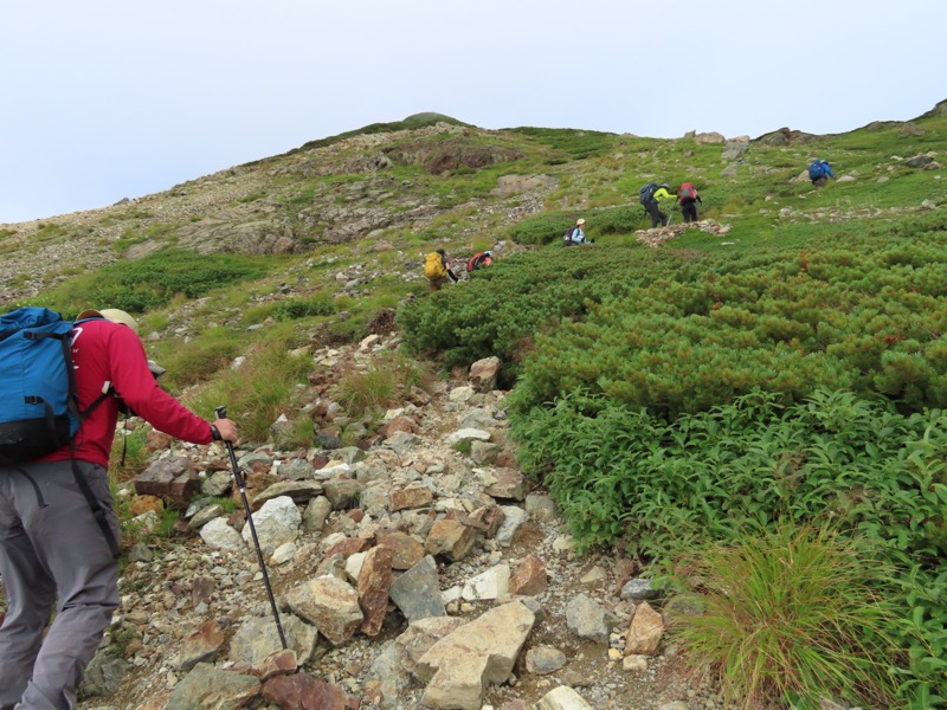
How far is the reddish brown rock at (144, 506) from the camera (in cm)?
548.8
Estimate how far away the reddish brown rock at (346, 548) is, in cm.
448.0
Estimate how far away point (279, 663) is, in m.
3.37
